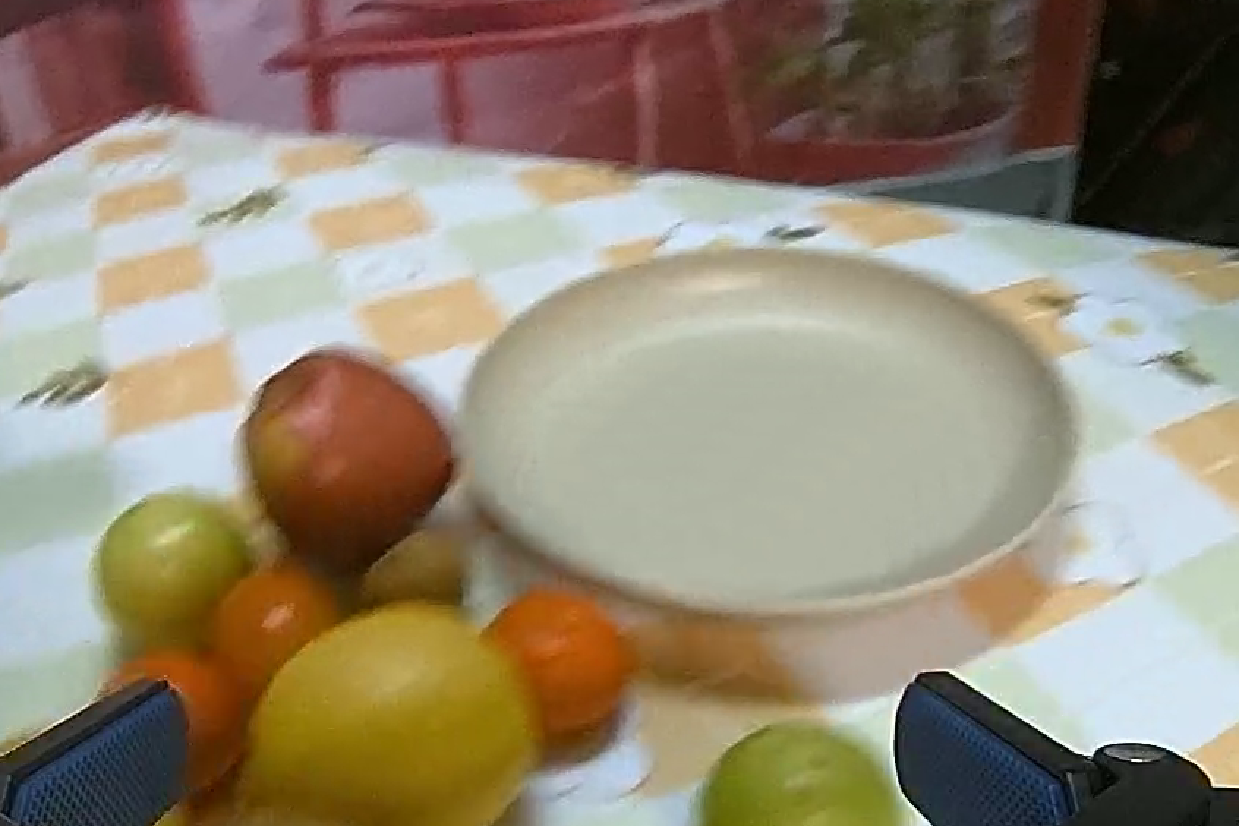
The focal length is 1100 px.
Should a planner that only sees the left half of the picture be able to grasp the red apple seen at <344, 456>? Answer: yes
If the lone green apple seen at <798, 823> were spun around to face directly toward the large yellow fruit seen at <391, 722>, which side of the picture would it be facing, right or left? Answer: left
If the robot was trying to centre the large yellow fruit seen at <391, 722>, did its aim overshoot to the left? Answer: no
Which border of the frame, left or right, lies nearest the red apple seen at <344, 456>? Answer: left
